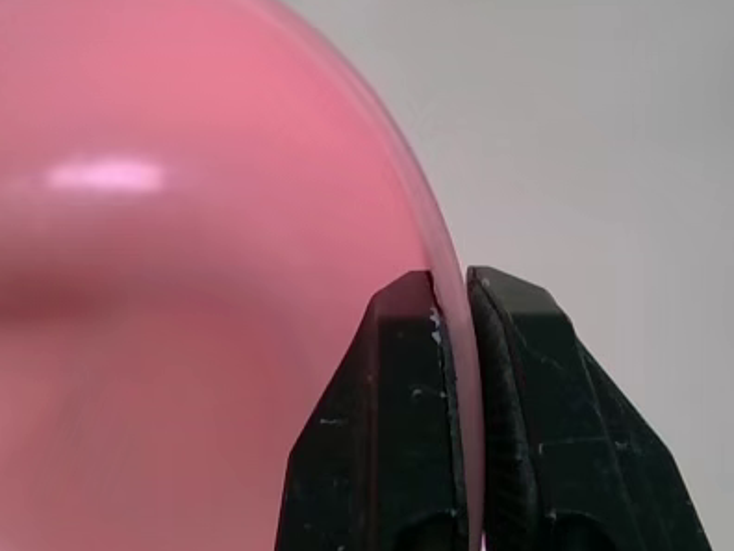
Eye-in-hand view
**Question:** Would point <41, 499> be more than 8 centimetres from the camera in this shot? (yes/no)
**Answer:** yes

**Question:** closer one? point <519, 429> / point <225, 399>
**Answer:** point <519, 429>

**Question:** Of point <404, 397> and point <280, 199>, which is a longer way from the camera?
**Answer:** point <280, 199>

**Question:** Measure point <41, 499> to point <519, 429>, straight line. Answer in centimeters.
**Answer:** 9.9

